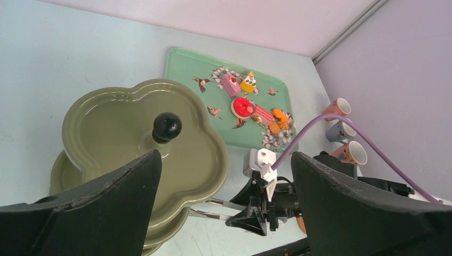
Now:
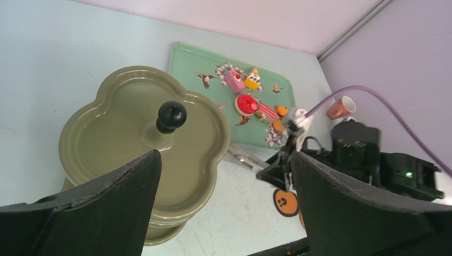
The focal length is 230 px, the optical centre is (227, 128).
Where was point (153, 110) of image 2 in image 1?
[149, 118]
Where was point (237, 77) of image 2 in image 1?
[233, 81]
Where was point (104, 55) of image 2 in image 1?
[100, 61]
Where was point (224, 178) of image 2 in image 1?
hidden
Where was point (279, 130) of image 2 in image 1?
[275, 133]
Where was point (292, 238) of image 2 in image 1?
[289, 240]
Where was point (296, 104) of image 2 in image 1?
[292, 107]
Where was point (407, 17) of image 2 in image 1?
[399, 20]
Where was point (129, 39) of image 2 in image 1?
[125, 44]
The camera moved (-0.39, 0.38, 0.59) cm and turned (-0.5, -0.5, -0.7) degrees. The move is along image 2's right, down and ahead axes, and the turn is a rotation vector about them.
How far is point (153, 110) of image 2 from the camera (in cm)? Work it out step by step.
In image 1: (149, 118)
Lens distortion: small
With the camera's turn undone = (149, 118) rotated by (0.5, 0.5, 0.7) degrees = (151, 115)
Disparity in y = 115 − 110 = 5 px, too small to triangulate
Depth ≈ 30.0 cm
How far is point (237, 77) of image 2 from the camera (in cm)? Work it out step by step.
In image 1: (233, 81)
Lens distortion: small
With the camera's turn undone = (233, 81) rotated by (0.5, 0.5, 0.7) degrees = (236, 79)
Disparity in y = 79 − 77 = 2 px, too small to triangulate
Depth ≈ 71.4 cm
